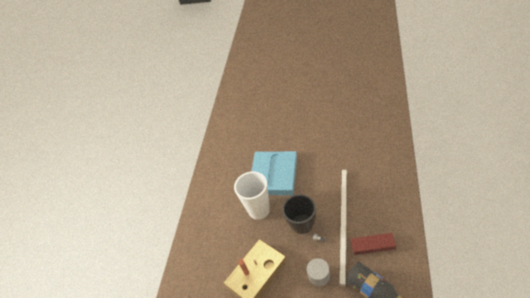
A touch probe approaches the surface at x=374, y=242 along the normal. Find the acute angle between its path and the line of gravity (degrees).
0 degrees

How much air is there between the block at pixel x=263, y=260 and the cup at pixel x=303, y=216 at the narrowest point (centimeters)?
6.0 cm

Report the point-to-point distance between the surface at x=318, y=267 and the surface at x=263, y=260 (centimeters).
11.5 cm

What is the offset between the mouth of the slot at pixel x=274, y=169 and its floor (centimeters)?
0.5 cm

